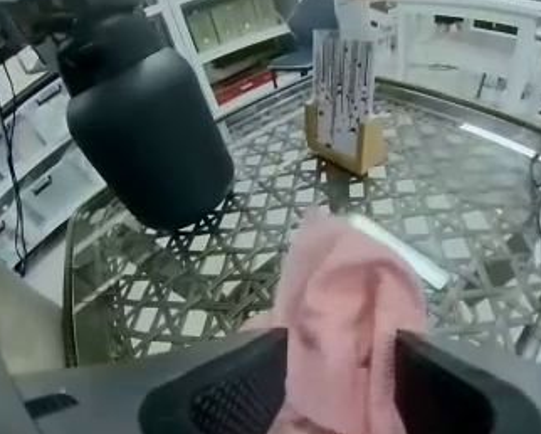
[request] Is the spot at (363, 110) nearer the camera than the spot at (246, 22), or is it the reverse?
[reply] The spot at (363, 110) sits closer.
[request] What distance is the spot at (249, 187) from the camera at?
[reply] Somewhere near 330 mm.
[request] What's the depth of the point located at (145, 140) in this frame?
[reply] Maybe 226 mm.
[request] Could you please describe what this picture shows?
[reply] A gripper holds a pink cloth over a glass-topped table with a woven lattice pattern, on which a wooden-based holder stands, with a large dark object at the left and white shelves in the background.
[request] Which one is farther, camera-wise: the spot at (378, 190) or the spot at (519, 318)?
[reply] The spot at (378, 190).
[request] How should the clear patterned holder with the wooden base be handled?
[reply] Grasp it gently and keep it upright.
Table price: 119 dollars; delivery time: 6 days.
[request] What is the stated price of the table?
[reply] The stated price of the table is 119 dollars.
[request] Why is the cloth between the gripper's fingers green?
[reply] It is not green; it is pink.
